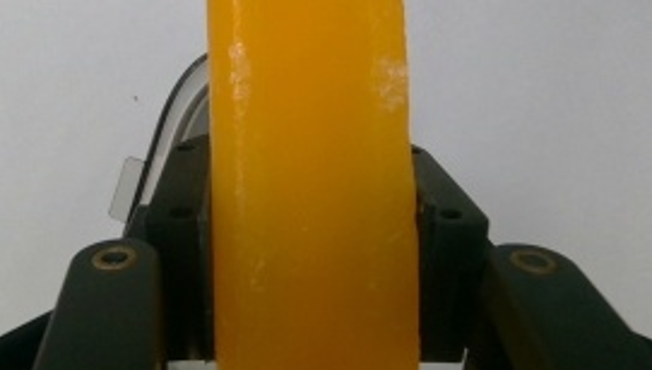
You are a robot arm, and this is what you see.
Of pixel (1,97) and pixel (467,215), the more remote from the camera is pixel (1,97).
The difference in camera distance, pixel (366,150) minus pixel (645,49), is -15.7 cm.
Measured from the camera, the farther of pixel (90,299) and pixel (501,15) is pixel (501,15).
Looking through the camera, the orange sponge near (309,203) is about 8.2 cm away.
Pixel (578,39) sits 24.1 cm from the camera.
